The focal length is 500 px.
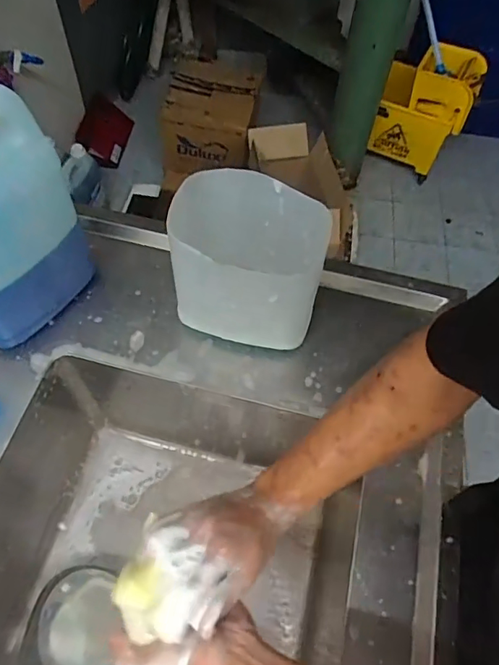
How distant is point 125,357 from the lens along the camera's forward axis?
728mm

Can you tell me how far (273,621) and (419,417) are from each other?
0.557 metres

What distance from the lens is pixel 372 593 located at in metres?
0.596

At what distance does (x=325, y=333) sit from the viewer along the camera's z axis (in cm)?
74.0

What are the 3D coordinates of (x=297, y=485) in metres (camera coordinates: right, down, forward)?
(0.047, 0.148, 0.496)

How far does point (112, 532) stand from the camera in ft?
2.963

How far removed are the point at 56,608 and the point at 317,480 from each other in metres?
0.559

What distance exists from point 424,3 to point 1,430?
7.592ft

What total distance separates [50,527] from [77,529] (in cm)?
4.5

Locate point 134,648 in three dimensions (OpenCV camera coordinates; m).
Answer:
(-0.101, 0.275, 0.449)

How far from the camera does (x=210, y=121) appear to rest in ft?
6.116

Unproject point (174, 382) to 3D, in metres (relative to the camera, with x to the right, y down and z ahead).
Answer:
(-0.108, 0.071, 0.723)

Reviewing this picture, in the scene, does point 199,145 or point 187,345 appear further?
point 199,145

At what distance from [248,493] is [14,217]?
0.415 metres

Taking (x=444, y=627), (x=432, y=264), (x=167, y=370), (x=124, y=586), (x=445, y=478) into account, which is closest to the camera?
(x=124, y=586)

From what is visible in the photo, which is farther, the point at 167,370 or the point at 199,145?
the point at 199,145

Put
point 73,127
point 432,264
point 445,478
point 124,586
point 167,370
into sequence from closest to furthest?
1. point 124,586
2. point 445,478
3. point 167,370
4. point 73,127
5. point 432,264

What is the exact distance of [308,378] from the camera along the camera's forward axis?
72.1 centimetres

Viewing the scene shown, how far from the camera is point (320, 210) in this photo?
2.081ft

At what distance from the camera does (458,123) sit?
6.192 feet

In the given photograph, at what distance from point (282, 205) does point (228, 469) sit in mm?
535

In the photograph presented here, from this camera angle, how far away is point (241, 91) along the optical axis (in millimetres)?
1951

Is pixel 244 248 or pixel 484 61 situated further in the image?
pixel 484 61
